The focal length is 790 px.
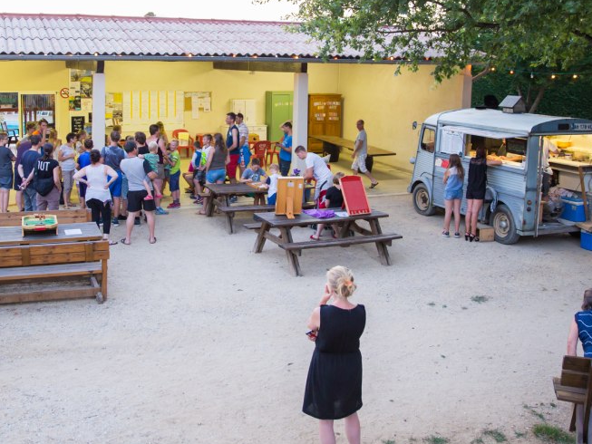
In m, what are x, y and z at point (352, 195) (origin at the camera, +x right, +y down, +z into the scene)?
(0.81, -0.39, 11.34)

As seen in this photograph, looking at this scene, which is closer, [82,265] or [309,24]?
[82,265]

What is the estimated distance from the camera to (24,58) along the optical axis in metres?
13.0

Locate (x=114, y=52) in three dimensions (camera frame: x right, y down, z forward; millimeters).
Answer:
(-3139, -2945, 13577)

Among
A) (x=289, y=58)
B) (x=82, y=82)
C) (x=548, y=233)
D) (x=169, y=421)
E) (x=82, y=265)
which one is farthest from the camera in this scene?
(x=82, y=82)

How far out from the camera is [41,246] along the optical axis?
9.08 meters

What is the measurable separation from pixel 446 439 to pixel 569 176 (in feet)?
25.0

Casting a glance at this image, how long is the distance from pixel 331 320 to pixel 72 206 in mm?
9801

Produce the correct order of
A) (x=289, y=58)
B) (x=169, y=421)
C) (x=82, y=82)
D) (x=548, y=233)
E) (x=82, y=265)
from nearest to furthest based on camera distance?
(x=169, y=421)
(x=82, y=265)
(x=548, y=233)
(x=289, y=58)
(x=82, y=82)

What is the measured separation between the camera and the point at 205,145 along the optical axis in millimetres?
14236

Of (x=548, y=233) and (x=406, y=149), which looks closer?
(x=548, y=233)

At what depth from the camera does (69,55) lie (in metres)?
13.2

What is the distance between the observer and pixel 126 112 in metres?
19.2

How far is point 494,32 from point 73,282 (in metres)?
7.77

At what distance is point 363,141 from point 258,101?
498 centimetres

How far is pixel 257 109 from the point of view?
20.6 meters

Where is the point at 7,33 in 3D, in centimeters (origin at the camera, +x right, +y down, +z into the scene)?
(-525, -343, 1430)

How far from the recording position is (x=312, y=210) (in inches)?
454

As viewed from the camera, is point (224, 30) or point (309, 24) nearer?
point (309, 24)

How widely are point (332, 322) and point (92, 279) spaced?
203 inches

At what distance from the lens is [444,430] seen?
623cm

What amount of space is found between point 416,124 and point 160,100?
6.67 metres

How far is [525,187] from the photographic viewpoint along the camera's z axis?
1167cm
